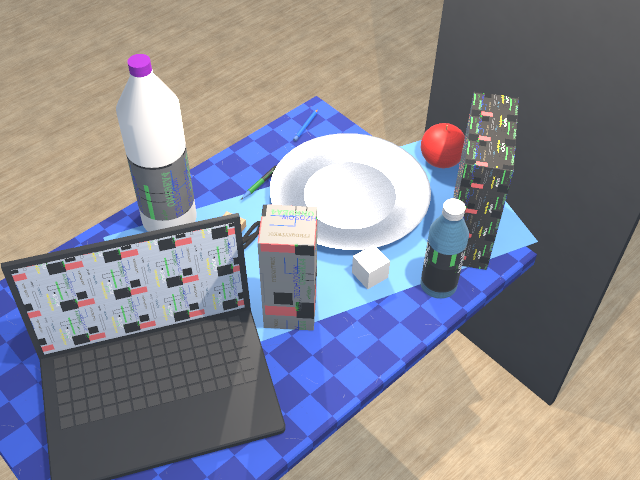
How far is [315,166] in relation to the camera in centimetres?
138.8

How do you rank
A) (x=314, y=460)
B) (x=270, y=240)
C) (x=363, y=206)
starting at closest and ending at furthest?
(x=270, y=240) < (x=363, y=206) < (x=314, y=460)

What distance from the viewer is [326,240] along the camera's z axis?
1269mm

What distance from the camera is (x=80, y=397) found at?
109.1cm

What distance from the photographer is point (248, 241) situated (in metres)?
1.279

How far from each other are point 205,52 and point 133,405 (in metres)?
2.217

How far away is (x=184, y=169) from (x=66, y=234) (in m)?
1.408

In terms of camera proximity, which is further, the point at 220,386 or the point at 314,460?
the point at 314,460

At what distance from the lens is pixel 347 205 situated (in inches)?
52.53

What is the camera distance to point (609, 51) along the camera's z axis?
141.6 cm

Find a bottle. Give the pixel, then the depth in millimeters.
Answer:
(445, 251), 1136 millimeters

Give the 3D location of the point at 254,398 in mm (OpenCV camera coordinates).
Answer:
(-88, 213, 1094)

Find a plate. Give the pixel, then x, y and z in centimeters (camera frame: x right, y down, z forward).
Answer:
(354, 189), at (5.8, -8.4, 135.8)

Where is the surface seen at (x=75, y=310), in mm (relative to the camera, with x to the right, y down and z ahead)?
(-327, 94, 1087)

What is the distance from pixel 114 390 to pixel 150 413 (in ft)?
0.207

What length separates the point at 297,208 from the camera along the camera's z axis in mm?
1074

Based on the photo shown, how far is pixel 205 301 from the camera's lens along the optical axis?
3.767 ft

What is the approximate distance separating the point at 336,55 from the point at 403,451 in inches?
63.67

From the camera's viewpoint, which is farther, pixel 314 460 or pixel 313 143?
pixel 314 460
